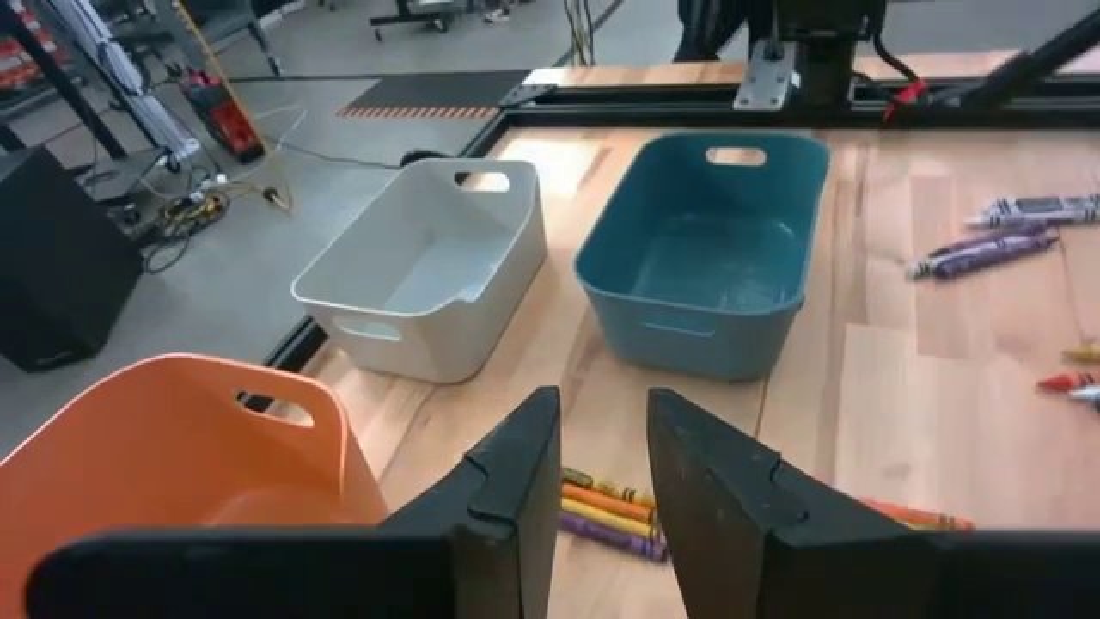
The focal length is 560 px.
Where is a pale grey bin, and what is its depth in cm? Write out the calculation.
Position in the image: (409, 291)
Endpoints: (352, 359), (535, 172)
Apparent size = sqrt((535 - 352)^2 + (359 - 172)^2) = 262 px
Physical size: about 21.5 cm
Depth = focal length * physical size / apparent size = 560 * 21.5 / 262 = 46.0 cm
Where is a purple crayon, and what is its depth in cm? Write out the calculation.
Position in the image: (1009, 248)
Endpoints: (931, 272), (1048, 237)
Apparent size = sqrt((1048 - 931)^2 + (272 - 237)^2) = 122 px
Physical size: about 9.1 cm
Depth = focal length * physical size / apparent size = 560 * 9.1 / 122 = 41.8 cm
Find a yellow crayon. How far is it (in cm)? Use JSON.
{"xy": [578, 508], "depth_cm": 32.4}
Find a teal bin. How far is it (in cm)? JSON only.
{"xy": [693, 258], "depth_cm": 46.3}
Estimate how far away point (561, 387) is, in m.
0.399
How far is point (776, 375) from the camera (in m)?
0.371
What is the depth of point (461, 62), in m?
3.367
